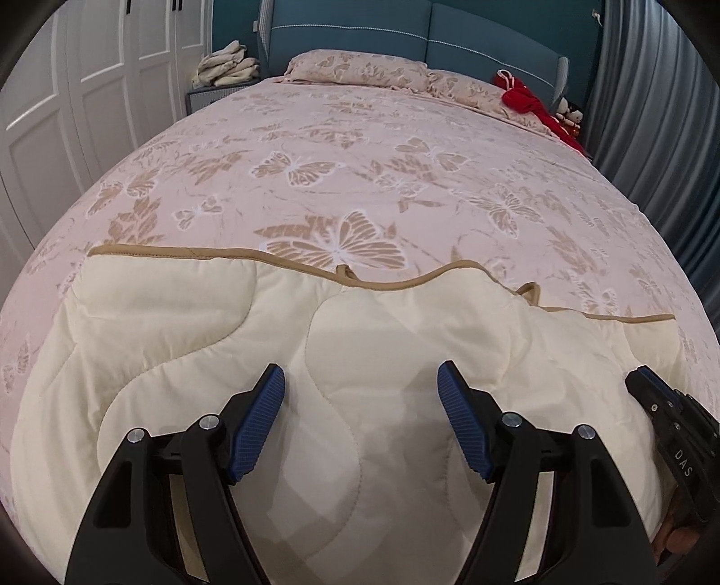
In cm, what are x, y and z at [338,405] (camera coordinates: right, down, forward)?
(-1.0, 5.3, 12.3)

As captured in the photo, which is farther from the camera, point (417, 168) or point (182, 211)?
point (417, 168)

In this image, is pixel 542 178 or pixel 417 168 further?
pixel 542 178

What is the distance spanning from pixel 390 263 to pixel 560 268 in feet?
0.756

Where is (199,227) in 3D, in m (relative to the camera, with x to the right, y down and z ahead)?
(-0.175, -0.070, 0.260)

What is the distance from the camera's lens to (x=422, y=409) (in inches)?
4.76

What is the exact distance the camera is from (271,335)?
0.143 metres

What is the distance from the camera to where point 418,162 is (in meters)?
0.425

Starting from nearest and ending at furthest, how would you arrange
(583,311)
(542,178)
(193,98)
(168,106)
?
(583,311)
(542,178)
(168,106)
(193,98)

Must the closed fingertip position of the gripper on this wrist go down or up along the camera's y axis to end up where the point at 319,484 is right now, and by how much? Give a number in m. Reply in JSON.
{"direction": "down", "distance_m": 0.047}

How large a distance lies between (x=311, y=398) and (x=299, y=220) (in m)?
0.209

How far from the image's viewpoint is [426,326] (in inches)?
5.96

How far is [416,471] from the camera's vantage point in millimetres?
104

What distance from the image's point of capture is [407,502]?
95 mm

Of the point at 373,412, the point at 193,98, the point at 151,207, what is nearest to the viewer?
the point at 373,412

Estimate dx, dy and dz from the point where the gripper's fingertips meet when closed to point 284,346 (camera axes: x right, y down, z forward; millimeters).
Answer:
(-40, -6, 10)

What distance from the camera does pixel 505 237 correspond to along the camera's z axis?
0.309 metres

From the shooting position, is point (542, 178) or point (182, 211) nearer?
point (182, 211)

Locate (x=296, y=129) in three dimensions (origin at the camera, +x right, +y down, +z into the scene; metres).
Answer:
(-0.129, -0.330, 0.484)

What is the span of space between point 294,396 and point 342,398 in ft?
0.075

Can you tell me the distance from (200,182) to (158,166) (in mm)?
148

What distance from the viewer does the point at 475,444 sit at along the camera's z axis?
70 millimetres

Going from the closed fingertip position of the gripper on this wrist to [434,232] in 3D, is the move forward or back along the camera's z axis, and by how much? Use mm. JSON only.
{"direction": "forward", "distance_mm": 165}

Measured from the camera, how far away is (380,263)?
10.01 inches

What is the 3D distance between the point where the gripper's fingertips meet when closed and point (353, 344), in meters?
0.013

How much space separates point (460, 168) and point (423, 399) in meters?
0.442

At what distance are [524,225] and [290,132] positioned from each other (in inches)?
18.00
